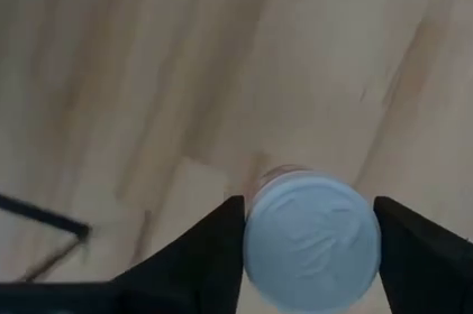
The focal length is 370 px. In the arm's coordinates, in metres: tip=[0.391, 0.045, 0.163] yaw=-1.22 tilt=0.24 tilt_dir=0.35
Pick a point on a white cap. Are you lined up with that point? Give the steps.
White cap: pixel (311, 251)
Going straight down, the gripper lands at: (313, 218)
Gap right in the image ≈ -0.002 m
Gap up in the image ≈ -0.003 m
Image right, in the arm's axes = (cos(yaw), sin(yaw)) = (cos(-1.22), sin(-1.22)) = (0.344, -0.939)
Image up, in the arm's axes = (-sin(yaw), cos(yaw)) = (0.939, 0.344)
Move = gap right * image right + gap up * image up = -0.002 * (0.344, -0.939) + (-0.003) * (0.939, 0.344) = (-0.004, 0.001) m
Goal = tip + move = (0.391, 0.045) + (-0.004, 0.001) = (0.387, 0.046) m
Length of the move = sqrt((-0.004)^2 + 0.001^2) = 0.004 m
Lined up (within 0.02 m)? 0.004 < 0.02, so yes
